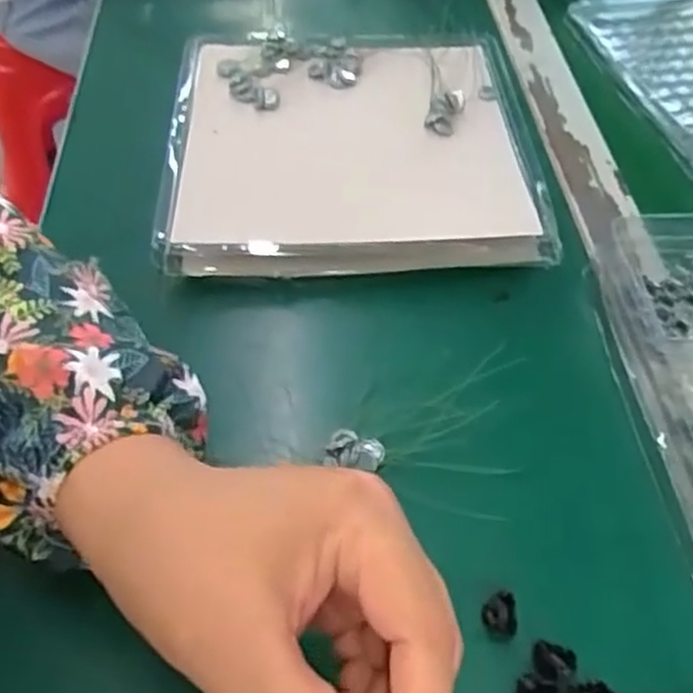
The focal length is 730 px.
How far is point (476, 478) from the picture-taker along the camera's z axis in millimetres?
317

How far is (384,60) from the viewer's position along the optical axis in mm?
476

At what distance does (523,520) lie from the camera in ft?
1.028

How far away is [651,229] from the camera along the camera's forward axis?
375mm

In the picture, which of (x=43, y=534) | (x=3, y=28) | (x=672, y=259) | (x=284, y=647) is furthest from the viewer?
(x=3, y=28)

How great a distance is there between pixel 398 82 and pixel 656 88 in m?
0.210

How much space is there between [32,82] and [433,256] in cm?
99.0

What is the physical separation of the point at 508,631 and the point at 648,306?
6.78 inches

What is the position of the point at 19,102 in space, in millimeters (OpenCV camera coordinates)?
(-513, -388, 1159)

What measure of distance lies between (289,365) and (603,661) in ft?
0.701

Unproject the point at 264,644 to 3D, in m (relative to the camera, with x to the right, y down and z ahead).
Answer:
(-0.020, 0.072, 0.187)

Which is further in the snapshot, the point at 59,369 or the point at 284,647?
the point at 59,369

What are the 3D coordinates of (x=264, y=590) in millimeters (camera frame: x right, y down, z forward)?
(-20, 61, 192)

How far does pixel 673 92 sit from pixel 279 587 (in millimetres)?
480

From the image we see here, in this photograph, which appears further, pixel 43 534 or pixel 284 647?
pixel 43 534

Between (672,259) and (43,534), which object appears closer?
(43,534)

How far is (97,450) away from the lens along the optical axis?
23.1cm

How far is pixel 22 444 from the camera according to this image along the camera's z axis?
0.236m

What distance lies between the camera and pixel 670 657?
0.283 metres

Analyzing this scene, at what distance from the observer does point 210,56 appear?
1.538 feet

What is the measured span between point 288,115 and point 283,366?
15.8 centimetres

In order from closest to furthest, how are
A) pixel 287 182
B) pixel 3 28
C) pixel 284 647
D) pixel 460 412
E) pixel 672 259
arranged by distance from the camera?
pixel 284 647 < pixel 460 412 < pixel 672 259 < pixel 287 182 < pixel 3 28

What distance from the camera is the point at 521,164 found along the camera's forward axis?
0.426 metres
